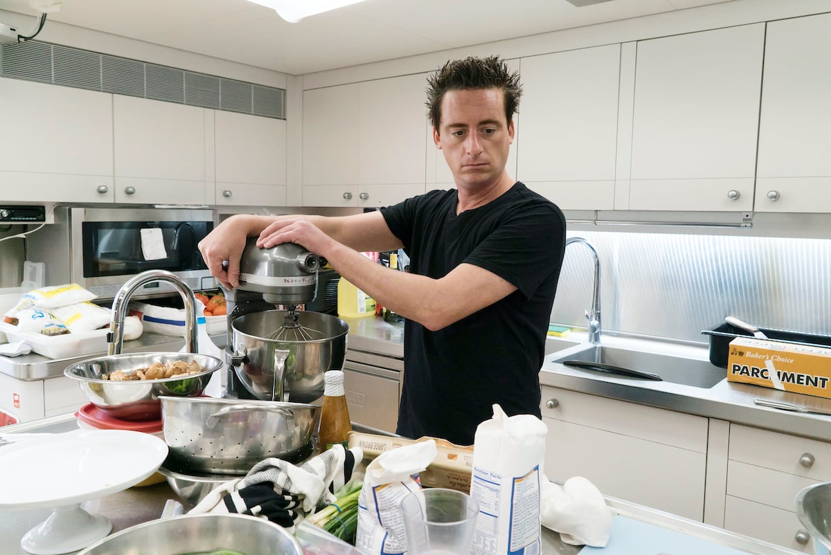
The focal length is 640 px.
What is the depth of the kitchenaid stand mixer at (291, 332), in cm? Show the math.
Endpoints: (289, 243), (290, 401)
True span ≈ 29.2 cm
Span in the image = √((290 - 289)² + (401 - 243)²) = 158 px
Depth = focal length × true span / span in the image = 640 × 29.2 / 158 = 118.3 cm
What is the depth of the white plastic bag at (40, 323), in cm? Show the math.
Endpoints: (17, 321), (69, 330)
True span ≈ 20.5 cm
Span in the image = √((69 - 17)² + (330 - 321)²) = 53 px
Depth = focal length × true span / span in the image = 640 × 20.5 / 53 = 247.5 cm
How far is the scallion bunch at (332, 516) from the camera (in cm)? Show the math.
Endpoints: (352, 481), (352, 545)
True span ≈ 8.6 cm
Span in the image = 545 - 481 = 64 px
Depth = focal length × true span / span in the image = 640 × 8.6 / 64 = 86.0 cm
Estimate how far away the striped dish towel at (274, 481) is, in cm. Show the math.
Endpoints: (188, 513), (362, 452)
True span ≈ 25.2 cm
Span in the image = √((362 - 188)² + (513 - 452)²) = 184 px
Depth = focal length × true span / span in the image = 640 × 25.2 / 184 = 87.7 cm
